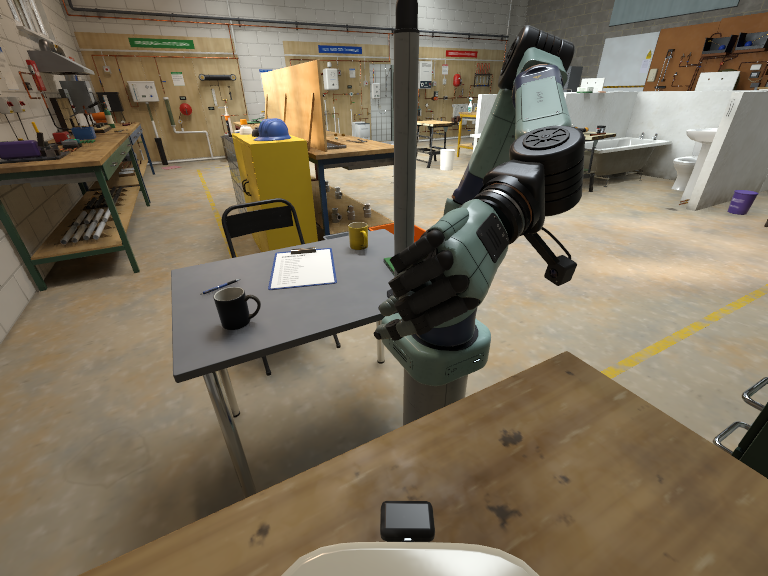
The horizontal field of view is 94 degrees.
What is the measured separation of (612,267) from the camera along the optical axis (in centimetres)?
294.3

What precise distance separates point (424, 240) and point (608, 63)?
11365 mm

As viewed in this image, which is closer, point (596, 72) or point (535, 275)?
point (535, 275)

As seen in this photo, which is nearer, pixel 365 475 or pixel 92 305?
pixel 365 475

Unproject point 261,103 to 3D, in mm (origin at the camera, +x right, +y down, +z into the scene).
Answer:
(-2789, -4201, 8128)

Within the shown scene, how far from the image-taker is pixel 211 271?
4.296ft

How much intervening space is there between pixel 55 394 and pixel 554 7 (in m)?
12.79

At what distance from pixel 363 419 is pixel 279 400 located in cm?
42.9

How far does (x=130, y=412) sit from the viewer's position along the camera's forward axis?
1672 mm

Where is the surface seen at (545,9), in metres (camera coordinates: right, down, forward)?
(4.425, -7.631, 9.781)

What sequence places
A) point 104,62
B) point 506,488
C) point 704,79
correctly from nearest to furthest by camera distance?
1. point 506,488
2. point 704,79
3. point 104,62

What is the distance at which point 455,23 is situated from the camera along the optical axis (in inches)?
372.32

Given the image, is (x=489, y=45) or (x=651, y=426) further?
(x=489, y=45)

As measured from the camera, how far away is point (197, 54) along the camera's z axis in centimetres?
722.3

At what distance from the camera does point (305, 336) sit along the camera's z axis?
3.124ft

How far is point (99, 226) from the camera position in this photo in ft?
10.08

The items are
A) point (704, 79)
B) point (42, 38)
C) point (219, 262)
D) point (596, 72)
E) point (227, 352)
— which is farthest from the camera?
point (596, 72)

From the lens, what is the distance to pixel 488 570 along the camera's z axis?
0.574 feet

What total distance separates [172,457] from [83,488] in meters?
0.30

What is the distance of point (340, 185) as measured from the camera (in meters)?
5.71

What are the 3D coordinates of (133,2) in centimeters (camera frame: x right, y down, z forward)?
(-456.9, -520.7, 651.0)

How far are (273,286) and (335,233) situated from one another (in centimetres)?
185.6

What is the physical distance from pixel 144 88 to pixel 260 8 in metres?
2.88
